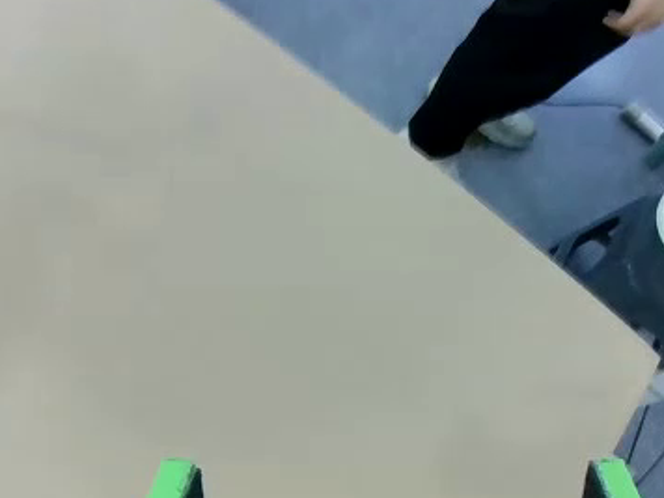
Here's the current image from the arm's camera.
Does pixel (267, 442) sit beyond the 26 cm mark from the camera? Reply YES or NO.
YES
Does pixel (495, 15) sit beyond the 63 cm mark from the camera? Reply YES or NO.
YES
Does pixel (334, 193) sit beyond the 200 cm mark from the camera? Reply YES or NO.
NO
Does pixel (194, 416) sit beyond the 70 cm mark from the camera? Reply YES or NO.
NO
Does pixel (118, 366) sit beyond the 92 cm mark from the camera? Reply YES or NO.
NO
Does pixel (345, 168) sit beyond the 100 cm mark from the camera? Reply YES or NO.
NO
